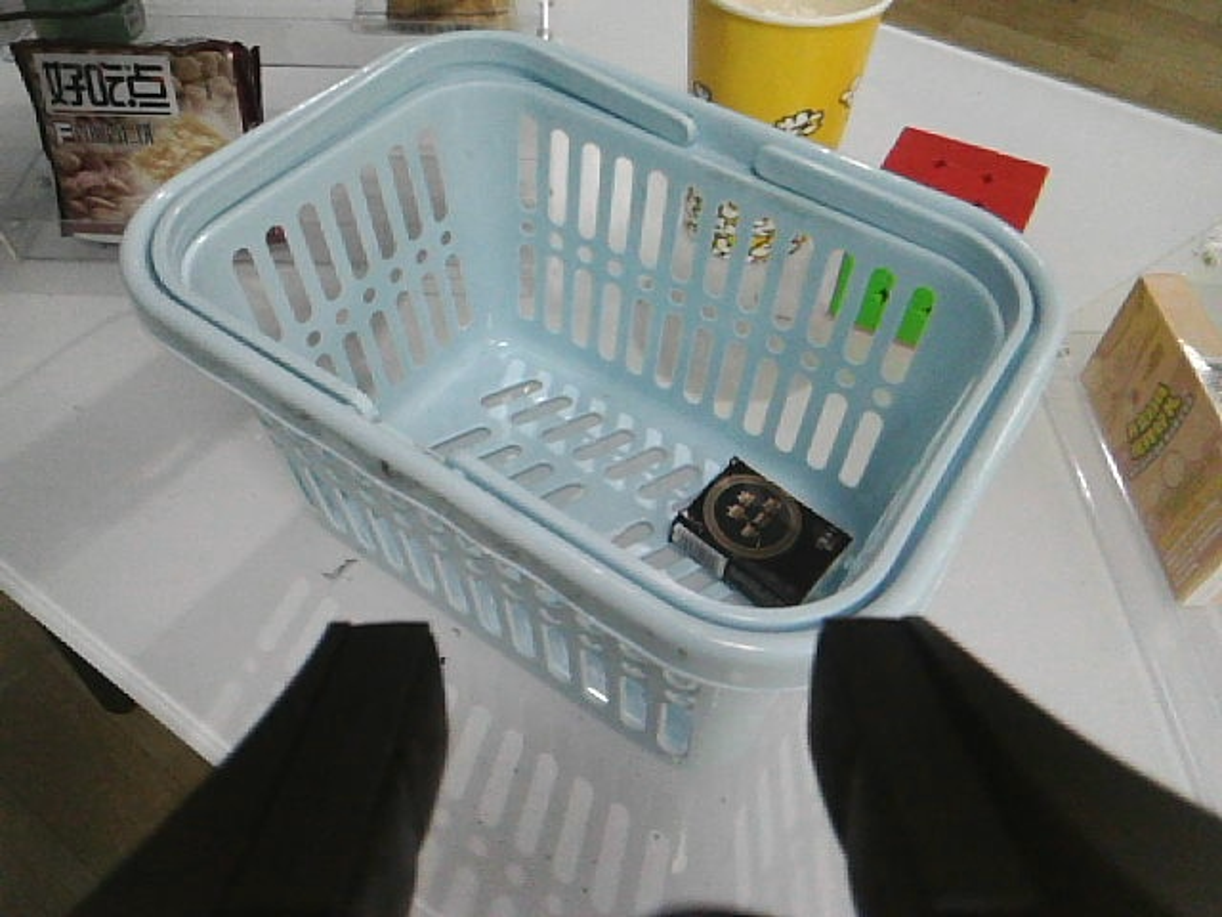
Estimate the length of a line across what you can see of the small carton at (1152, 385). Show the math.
True span ~ 14.1 cm
Edge pixels: (1152, 274), (1152, 541)
Apparent span = 541 - 274 = 267 px
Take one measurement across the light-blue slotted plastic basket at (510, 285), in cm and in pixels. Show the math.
True span ~ 25.6 cm
Edge pixels: (414, 585), (728, 112)
Apparent span = sqrt((728 - 414)**2 + (585 - 112)**2) = 568 px
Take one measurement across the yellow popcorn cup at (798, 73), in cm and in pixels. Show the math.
True span ~ 9.7 cm
Edge pixels: (690, 73), (862, 73)
Apparent span = 862 - 690 = 172 px
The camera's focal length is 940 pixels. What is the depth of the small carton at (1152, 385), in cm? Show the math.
Depth = focal length * true span / apparent span = 940 * 14.1 / 267 = 49.6 cm
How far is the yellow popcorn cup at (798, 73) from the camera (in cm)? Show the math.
Depth = focal length * true span / apparent span = 940 * 9.7 / 172 = 53.0 cm
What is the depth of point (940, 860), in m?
0.07
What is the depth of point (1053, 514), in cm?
51.1
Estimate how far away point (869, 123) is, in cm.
74.6
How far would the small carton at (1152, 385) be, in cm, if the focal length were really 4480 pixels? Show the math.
Depth = focal length * true span / apparent span = 4480 * 14.1 / 267 = 236.6 cm
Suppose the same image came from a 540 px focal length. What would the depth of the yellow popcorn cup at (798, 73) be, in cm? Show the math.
Depth = focal length * true span / apparent span = 540 * 9.7 / 172 = 30.5 cm
